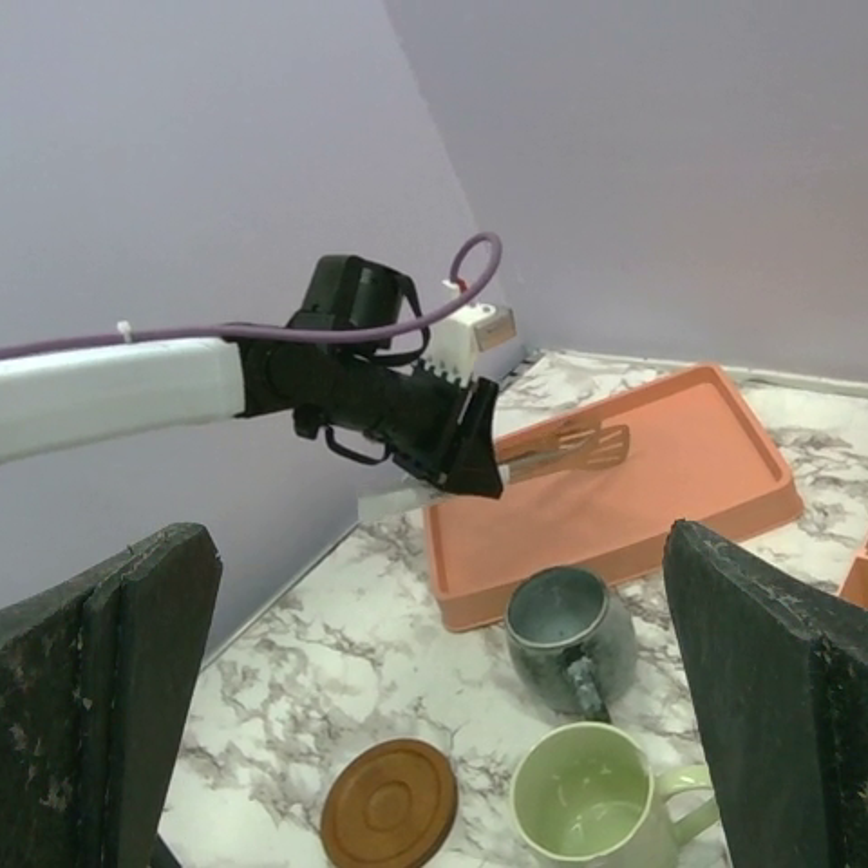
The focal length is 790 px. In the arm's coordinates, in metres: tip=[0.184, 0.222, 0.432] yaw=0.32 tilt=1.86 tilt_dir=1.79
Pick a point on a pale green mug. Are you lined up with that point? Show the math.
Pale green mug: at (590, 791)
Where the gripper would land if lowered vertically: below the image
Offset right in the image: about -0.047 m
Offset up in the image: about 0.193 m
Image right, in the arm's axes = (cos(yaw), sin(yaw)) = (cos(0.32), sin(0.32)) = (0.949, 0.315)
Image up, in the arm's axes = (-sin(yaw), cos(yaw)) = (-0.315, 0.949)
Move = offset right * image right + offset up * image up = -0.047 * (0.949, 0.315) + 0.193 * (-0.315, 0.949) = (-0.105, 0.168) m
Target = tip + move = (0.184, 0.222) + (-0.105, 0.168) = (0.079, 0.390) m
Distance to move = sqrt((-0.105)^2 + 0.168^2) = 0.198 m
Lined up (within 0.02 m)? 0.198 >= 0.02, so no
